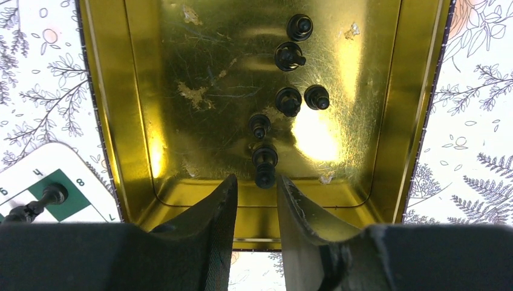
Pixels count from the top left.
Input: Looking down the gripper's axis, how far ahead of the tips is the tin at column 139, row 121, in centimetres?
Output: 4.6 centimetres from the fingertips.
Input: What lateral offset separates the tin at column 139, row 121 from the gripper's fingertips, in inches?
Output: It comes to 3.2 inches left.
